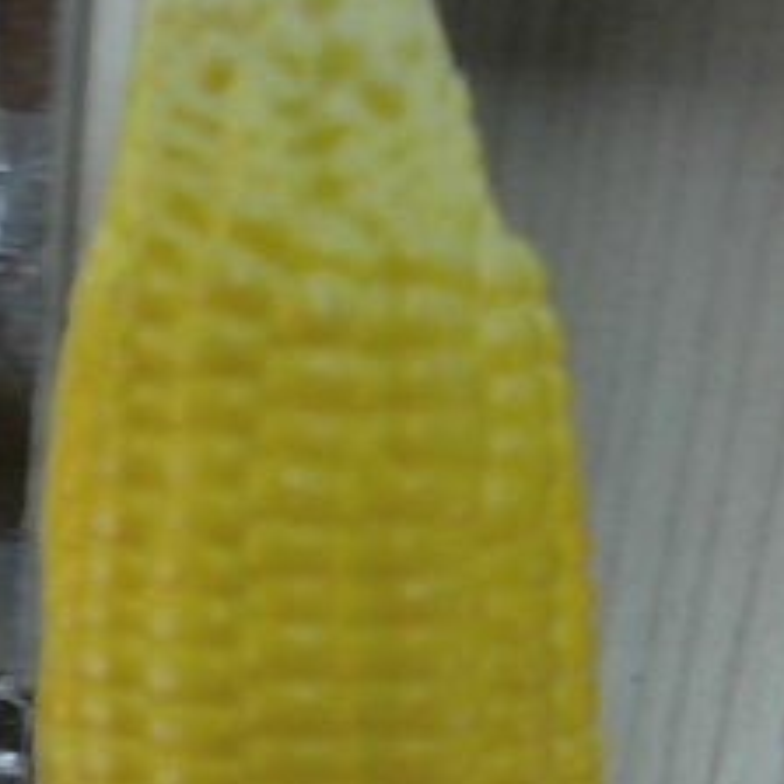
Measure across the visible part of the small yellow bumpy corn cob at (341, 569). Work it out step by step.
Physical span ~ 4.1 cm
Edges: (47, 578), (586, 563)
Span in pixels = sqrt((586 - 47)**2 + (578 - 563)**2) = 539 px
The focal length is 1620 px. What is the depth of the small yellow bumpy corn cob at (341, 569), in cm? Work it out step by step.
Depth = focal length * physical span / span in pixels = 1620 * 4.1 / 539 = 12.3 cm
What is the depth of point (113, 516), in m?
0.120
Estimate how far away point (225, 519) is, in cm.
11.6
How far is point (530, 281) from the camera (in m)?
0.121
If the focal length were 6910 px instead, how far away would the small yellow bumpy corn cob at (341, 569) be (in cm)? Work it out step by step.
Depth = focal length * physical span / span in pixels = 6910 * 4.1 / 539 = 52.6 cm
